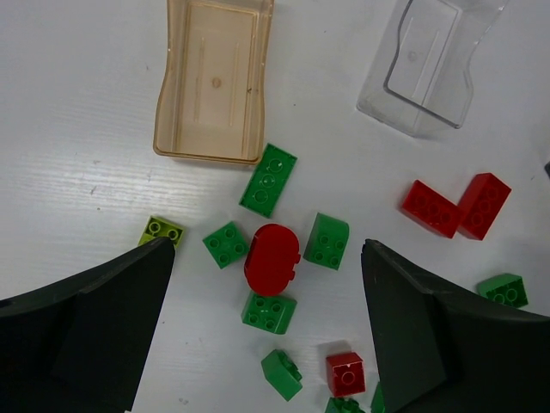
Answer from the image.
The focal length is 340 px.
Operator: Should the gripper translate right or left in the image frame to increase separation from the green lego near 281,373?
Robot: left
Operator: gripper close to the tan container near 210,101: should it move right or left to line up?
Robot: left
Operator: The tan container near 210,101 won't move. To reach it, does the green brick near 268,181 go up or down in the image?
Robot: up
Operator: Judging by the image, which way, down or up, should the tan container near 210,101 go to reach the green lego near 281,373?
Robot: down
